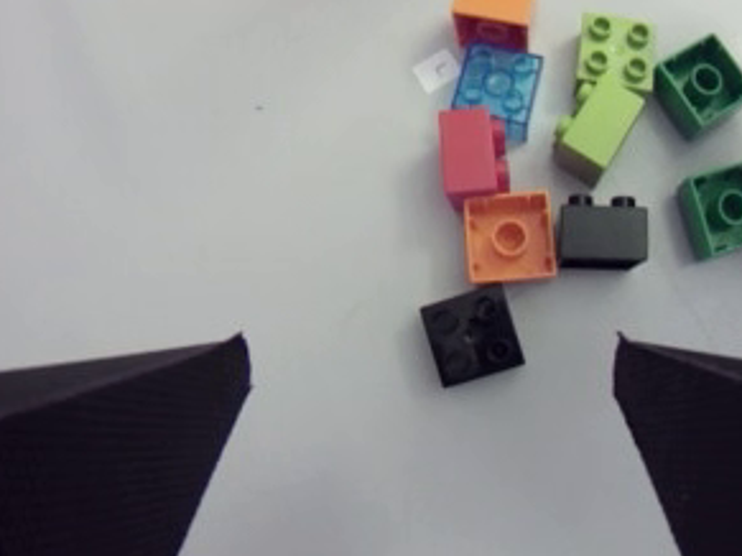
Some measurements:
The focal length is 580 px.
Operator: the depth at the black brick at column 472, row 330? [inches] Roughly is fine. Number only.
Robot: 8
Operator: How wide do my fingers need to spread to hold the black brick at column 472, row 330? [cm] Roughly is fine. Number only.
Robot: 3
